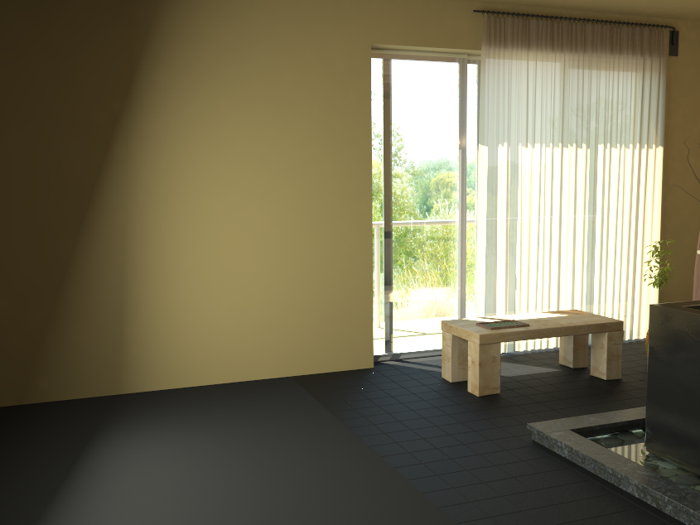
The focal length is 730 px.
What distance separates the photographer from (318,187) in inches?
201

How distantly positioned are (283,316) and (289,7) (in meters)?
2.09

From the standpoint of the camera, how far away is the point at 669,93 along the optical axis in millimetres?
6083

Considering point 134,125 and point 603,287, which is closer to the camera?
point 134,125

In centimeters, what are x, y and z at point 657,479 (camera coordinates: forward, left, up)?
(310, -130, -92)

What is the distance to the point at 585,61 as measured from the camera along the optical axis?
5.73 meters

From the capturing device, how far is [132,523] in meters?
2.94

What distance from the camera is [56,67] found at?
446cm

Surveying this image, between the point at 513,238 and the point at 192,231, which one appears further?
the point at 513,238

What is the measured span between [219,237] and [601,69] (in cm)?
327

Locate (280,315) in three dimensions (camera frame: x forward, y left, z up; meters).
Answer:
(5.10, 0.48, -0.37)

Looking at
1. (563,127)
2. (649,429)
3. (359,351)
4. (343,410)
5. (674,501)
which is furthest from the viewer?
(563,127)

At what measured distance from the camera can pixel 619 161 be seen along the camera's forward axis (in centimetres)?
593

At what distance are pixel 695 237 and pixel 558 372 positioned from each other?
2132mm

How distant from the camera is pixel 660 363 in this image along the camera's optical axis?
3.47m

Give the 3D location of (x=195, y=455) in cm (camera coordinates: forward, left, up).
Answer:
(368, 78, -96)

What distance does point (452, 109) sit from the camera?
5.59 metres

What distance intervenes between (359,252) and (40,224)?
2112 millimetres

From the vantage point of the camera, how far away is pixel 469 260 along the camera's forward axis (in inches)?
228

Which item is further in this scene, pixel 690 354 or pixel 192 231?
pixel 192 231

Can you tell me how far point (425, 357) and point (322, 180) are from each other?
1.63 metres

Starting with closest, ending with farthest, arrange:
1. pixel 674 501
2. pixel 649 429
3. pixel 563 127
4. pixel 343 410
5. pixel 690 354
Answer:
pixel 674 501
pixel 690 354
pixel 649 429
pixel 343 410
pixel 563 127

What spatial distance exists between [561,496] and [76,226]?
3.22 meters
